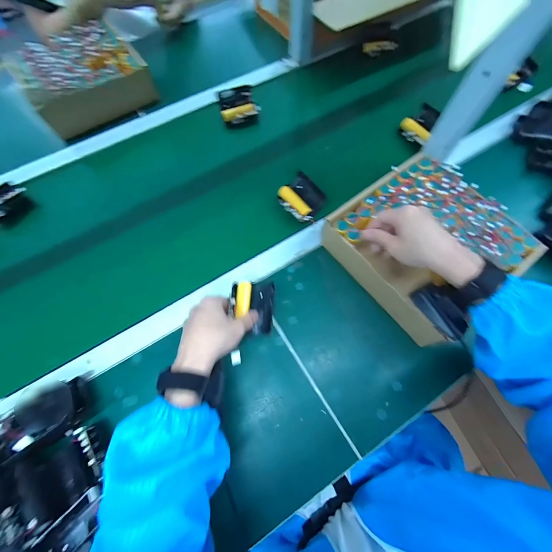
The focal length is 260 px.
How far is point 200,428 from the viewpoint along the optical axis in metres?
0.25

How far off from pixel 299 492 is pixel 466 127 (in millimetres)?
603

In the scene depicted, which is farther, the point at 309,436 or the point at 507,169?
the point at 507,169

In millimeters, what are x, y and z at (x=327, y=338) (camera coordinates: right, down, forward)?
(83, 99, 419)

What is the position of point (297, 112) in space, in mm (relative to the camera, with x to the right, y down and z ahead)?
(68, -510, 820)

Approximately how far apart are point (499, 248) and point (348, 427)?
0.34 meters

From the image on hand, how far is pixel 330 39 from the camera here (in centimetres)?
62.8

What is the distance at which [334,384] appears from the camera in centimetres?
39.4

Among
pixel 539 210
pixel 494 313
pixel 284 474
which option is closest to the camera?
pixel 494 313

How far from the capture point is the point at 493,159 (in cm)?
55.7

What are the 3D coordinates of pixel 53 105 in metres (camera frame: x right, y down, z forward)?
(-0.428, -0.327, 0.504)

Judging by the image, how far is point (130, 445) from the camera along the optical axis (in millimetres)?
226

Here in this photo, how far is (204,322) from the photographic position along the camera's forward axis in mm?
306

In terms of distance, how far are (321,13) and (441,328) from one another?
2.305 feet

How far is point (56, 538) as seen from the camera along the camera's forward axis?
11.70 inches

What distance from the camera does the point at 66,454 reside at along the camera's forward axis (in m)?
0.34

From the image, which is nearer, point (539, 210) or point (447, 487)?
point (447, 487)

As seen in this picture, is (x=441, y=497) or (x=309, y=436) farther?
(x=309, y=436)

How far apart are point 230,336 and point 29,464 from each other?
28.4 cm

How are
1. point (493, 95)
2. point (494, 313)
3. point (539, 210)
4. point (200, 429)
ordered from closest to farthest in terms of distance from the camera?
point (200, 429) → point (494, 313) → point (493, 95) → point (539, 210)

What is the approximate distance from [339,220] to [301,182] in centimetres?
13.1

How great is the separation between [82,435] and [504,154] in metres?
0.89

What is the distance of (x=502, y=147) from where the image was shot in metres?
0.55
